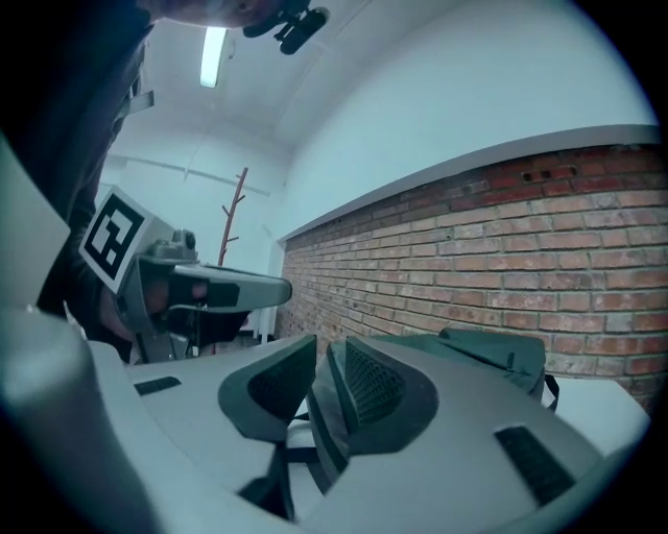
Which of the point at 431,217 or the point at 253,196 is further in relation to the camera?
the point at 253,196

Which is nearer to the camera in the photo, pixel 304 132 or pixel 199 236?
pixel 199 236

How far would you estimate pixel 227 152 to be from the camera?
5.881 ft

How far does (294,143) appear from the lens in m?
2.265

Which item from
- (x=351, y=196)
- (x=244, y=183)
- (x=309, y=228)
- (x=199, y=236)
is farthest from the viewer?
(x=244, y=183)

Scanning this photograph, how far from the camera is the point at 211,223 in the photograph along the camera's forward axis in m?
1.779

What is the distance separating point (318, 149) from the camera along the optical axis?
1.452 metres

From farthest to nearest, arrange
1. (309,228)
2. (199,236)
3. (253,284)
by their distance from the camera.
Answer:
(199,236), (309,228), (253,284)

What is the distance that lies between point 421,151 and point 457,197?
0.793 ft

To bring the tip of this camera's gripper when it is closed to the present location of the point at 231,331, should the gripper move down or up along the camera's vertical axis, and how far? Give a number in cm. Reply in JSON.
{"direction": "down", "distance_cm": 2.5}

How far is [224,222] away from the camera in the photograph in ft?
6.167

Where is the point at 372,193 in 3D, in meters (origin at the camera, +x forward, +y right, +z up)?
(0.762, 0.213, 0.359)

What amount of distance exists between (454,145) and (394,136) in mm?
355

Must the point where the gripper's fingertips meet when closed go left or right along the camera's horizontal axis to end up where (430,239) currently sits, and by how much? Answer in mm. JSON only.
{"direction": "right", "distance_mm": 427}

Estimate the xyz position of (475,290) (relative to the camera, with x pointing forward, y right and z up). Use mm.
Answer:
(427, 495, -93)

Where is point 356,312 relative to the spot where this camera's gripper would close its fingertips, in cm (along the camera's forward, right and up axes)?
(77.2, 15.5, -22.8)

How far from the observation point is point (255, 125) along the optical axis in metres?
1.888

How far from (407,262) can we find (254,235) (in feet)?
6.735

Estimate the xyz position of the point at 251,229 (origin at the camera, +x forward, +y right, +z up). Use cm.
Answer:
(207.4, -111.7, 47.0)

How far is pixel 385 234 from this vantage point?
2.646ft

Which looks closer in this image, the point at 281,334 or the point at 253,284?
the point at 253,284

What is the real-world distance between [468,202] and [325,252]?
1000 millimetres

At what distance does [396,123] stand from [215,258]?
229.5 cm

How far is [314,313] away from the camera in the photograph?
1.251m

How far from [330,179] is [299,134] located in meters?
1.749

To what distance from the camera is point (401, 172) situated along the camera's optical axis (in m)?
0.603

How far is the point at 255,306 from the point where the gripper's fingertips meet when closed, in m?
0.071
